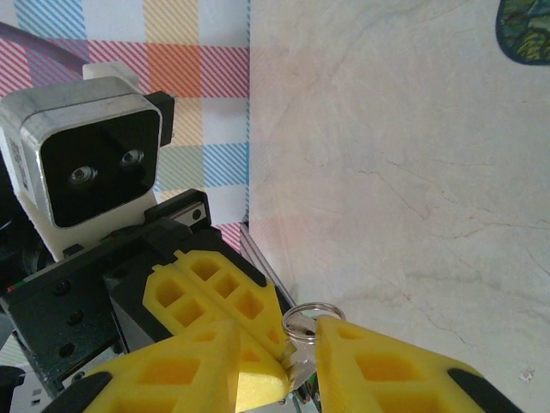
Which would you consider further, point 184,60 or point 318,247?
point 184,60

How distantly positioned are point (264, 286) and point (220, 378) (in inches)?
2.75

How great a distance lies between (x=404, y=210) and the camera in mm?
256

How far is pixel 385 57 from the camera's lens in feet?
0.842

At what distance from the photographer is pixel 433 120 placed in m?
0.221

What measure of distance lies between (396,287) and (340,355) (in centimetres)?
22.6

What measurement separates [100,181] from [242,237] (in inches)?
24.14

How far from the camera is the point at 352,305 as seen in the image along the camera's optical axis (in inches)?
13.44

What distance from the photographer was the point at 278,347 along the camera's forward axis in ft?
0.390

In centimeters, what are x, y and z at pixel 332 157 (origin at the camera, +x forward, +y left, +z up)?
(34.8, -6.3, 5.1)

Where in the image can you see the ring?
(314, 316)

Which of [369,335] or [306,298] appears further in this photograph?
[306,298]

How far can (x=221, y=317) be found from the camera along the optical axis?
0.123 m

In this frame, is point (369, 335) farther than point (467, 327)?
No

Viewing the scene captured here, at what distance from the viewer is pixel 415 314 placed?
257mm

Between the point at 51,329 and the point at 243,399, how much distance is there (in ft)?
0.251

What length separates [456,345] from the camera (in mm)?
223

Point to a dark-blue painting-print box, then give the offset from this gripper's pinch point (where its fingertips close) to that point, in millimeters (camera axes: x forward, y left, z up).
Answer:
(527, 30), offset (1, -70, 84)

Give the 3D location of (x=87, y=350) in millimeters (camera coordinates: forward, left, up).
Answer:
(140, 77, -60)
